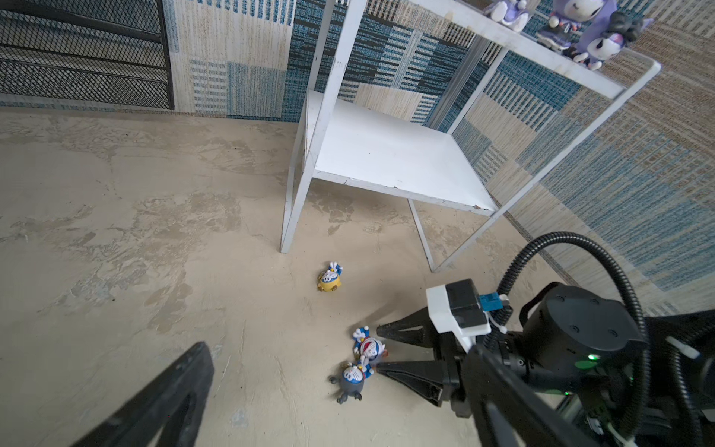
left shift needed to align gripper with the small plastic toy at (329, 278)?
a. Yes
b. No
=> a.
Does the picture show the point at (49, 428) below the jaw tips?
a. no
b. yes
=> b.
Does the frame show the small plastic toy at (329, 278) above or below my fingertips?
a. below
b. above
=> b.
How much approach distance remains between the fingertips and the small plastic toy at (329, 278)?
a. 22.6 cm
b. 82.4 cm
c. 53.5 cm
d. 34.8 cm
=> a.
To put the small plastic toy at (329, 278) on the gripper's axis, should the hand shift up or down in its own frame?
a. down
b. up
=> a.
